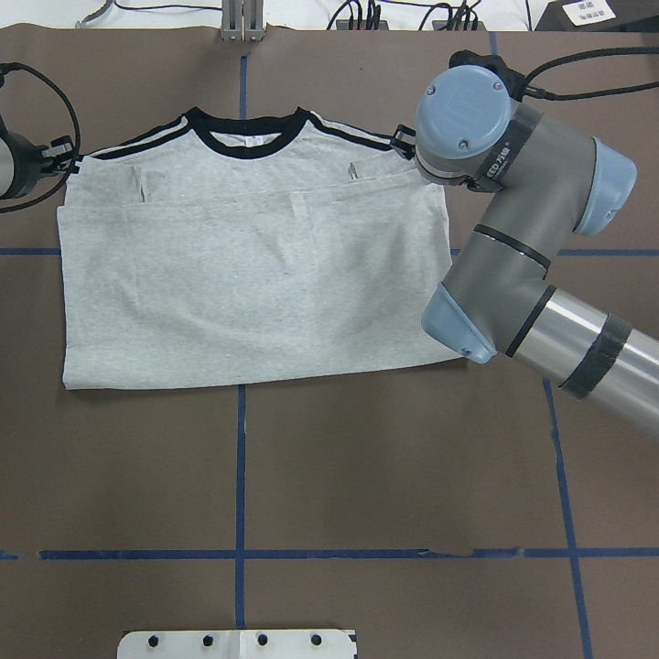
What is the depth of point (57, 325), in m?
0.858
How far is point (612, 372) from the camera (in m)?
0.531
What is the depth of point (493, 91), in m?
0.533
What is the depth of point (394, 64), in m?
1.020
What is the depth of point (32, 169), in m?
0.701
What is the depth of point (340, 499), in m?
0.784
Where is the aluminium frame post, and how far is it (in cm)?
(241, 20), 99.2 cm
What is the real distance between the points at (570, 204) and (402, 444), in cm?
37.1
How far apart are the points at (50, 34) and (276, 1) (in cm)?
42.9
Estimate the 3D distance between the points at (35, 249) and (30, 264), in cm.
2.2
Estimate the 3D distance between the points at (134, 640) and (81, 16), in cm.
105.2
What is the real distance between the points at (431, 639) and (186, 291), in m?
0.520
